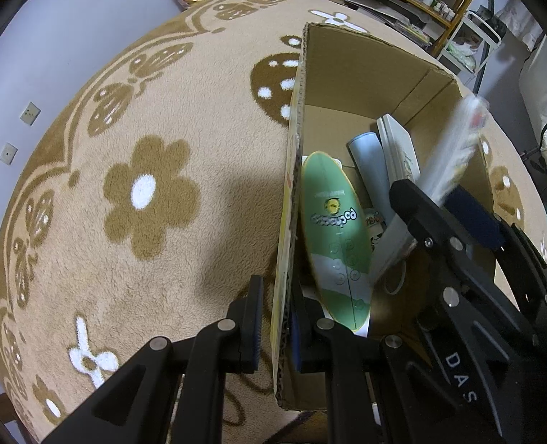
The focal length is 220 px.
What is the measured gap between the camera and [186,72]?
21.9cm

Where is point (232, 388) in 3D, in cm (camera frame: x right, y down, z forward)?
(-3.9, 15.8, 16.5)

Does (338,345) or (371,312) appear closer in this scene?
(338,345)

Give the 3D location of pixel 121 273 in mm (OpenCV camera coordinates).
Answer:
(-146, 49, 172)

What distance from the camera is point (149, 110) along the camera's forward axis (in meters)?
0.207

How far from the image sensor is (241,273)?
18.1cm

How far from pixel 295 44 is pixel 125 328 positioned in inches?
15.51

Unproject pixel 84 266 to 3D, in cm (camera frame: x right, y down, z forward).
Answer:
(-20.2, 4.6, 16.9)

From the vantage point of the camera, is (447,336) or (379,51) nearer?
(447,336)

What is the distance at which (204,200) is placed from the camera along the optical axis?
19.0 centimetres

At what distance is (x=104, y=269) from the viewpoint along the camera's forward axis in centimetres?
17.1

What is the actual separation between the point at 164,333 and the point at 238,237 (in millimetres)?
115

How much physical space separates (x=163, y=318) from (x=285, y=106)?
0.240m

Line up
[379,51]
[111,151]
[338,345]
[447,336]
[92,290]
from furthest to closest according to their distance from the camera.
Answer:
[111,151] > [92,290] > [379,51] > [338,345] > [447,336]

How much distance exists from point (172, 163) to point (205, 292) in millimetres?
125

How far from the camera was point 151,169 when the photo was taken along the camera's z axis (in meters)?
0.193

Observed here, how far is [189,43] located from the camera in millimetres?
236

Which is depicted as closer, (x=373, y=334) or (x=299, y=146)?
(x=299, y=146)

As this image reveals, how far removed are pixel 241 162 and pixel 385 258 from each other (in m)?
0.145

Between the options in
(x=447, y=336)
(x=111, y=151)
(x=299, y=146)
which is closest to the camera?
(x=447, y=336)

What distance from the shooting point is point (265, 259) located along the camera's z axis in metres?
0.184

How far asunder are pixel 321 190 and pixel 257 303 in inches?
4.22

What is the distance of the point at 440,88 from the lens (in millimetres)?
133
